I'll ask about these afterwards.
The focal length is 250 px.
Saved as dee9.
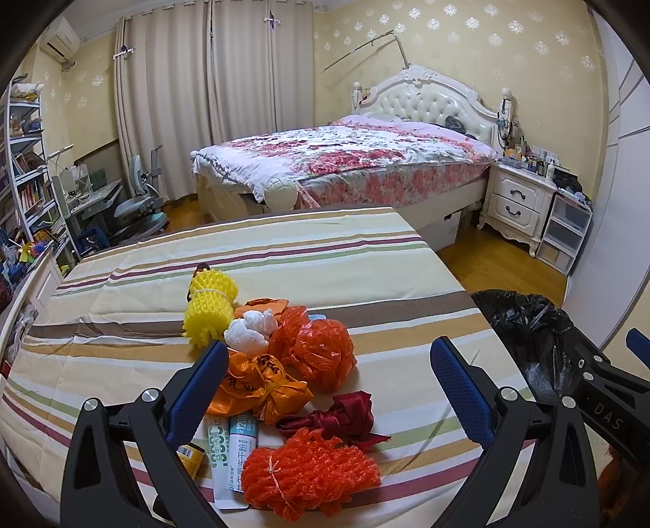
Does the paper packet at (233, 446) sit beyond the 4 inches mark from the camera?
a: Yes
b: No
a: Yes
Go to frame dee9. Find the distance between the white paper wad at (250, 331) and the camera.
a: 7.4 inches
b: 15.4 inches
a: 7.4 inches
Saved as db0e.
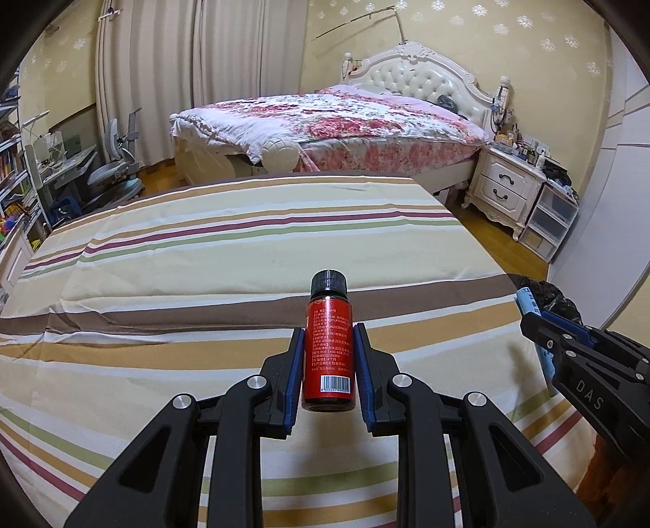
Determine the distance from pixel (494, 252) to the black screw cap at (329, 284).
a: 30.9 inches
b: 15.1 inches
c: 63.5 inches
c: 63.5 inches
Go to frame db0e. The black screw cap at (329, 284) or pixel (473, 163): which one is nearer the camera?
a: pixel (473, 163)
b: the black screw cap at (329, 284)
b: the black screw cap at (329, 284)
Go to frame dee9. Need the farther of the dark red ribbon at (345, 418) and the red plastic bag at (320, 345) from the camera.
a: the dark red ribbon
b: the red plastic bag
b: the red plastic bag
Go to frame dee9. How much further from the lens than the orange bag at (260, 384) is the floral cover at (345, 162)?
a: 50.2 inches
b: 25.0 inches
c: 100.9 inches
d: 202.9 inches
b: 25.0 inches
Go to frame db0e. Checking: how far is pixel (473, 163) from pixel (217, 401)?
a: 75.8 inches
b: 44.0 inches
a: 75.8 inches
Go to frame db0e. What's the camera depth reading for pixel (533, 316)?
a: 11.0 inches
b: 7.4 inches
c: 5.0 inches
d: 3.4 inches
c: 5.0 inches
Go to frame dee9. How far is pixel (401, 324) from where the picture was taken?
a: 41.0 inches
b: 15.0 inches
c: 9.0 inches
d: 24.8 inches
c: 9.0 inches
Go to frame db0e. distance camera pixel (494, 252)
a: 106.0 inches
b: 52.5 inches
b: 52.5 inches
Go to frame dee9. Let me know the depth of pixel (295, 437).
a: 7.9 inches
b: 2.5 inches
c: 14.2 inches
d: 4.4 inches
d: 4.4 inches
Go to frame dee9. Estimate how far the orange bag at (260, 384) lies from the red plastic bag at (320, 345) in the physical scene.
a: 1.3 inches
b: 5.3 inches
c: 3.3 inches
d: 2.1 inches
d: 2.1 inches
